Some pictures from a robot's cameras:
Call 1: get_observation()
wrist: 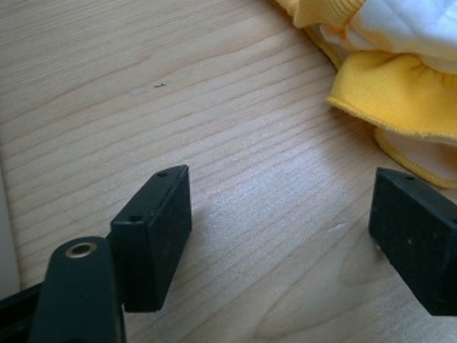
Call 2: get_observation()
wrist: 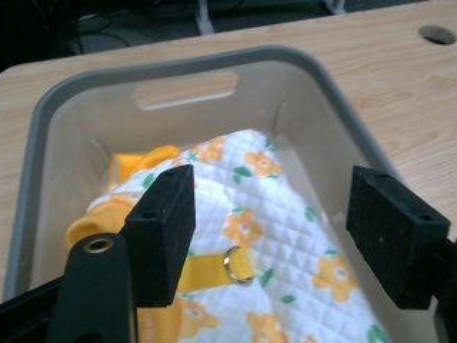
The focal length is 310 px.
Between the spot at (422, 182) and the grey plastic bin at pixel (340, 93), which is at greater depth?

spot at (422, 182)

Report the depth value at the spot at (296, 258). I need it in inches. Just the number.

7.6

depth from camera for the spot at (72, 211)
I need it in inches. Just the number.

7.9

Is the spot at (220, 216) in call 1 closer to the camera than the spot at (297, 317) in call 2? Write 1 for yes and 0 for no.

1

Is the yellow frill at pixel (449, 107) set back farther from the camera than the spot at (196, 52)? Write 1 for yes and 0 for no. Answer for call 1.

0

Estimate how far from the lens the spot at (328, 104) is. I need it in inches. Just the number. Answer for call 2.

8.5

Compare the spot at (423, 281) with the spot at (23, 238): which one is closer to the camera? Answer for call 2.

spot at (423, 281)

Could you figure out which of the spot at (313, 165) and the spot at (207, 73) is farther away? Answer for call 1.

spot at (207, 73)

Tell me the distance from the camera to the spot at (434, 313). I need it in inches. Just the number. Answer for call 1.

2.5

